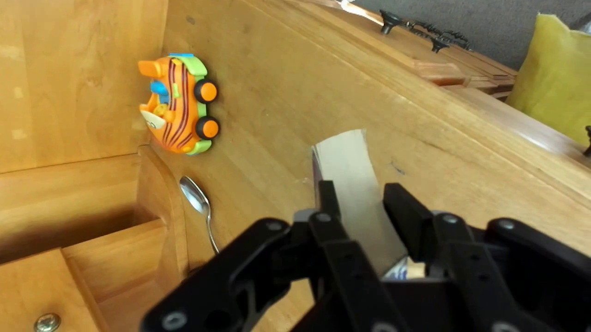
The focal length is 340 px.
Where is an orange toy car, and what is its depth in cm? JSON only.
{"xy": [183, 128], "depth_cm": 38.9}
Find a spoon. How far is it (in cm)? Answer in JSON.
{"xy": [195, 196], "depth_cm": 46.1}
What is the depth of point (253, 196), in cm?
39.6
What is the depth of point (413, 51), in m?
0.339
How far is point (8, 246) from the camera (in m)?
0.475
